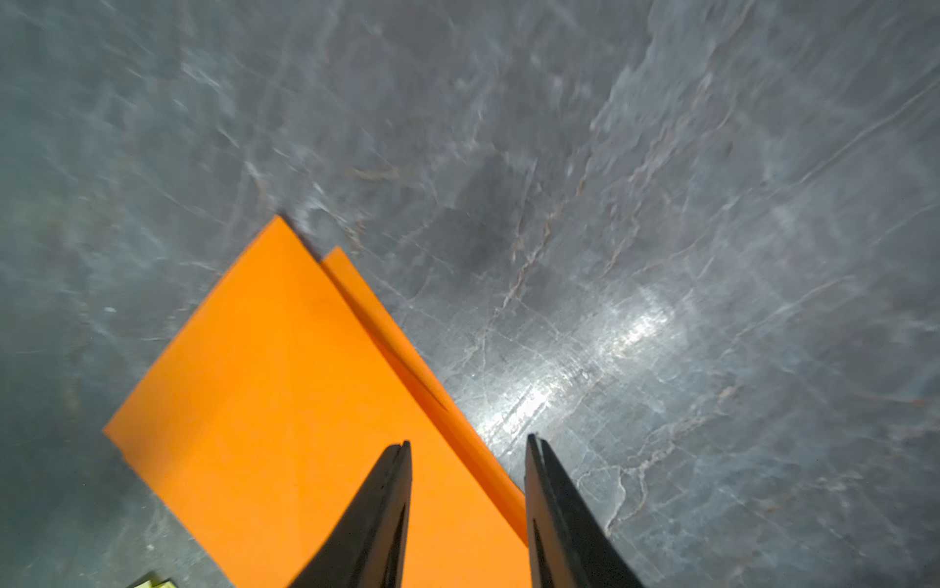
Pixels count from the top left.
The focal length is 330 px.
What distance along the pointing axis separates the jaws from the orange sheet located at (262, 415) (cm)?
Roughly 6.3 centimeters.
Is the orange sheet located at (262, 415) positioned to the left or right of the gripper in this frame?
Left, I think.
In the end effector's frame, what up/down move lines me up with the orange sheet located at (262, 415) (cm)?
It's 4.7 centimeters down.
